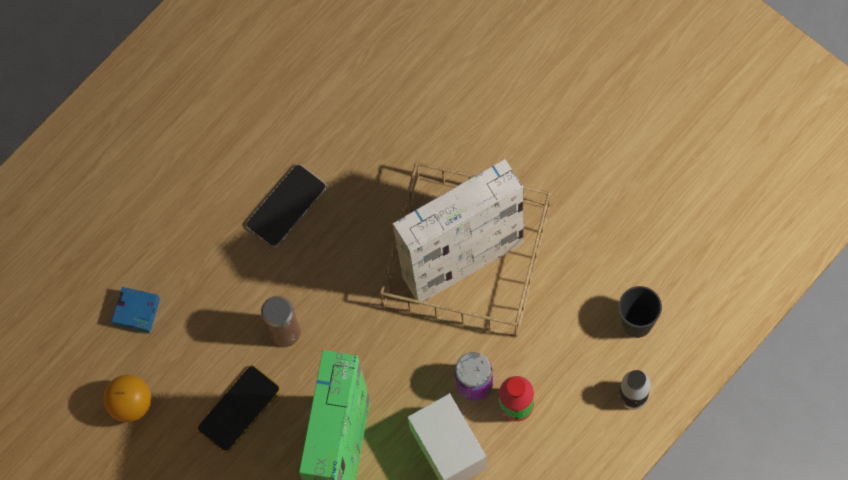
the cup at (639, 310) depth value (m) = 3.8
the phone at (238, 408) z distance from camera (m) = 3.8
line length point (351, 452) to the bottle at (635, 389) (m) = 0.5
the bottle at (635, 389) distance from viewpoint (m) = 3.6
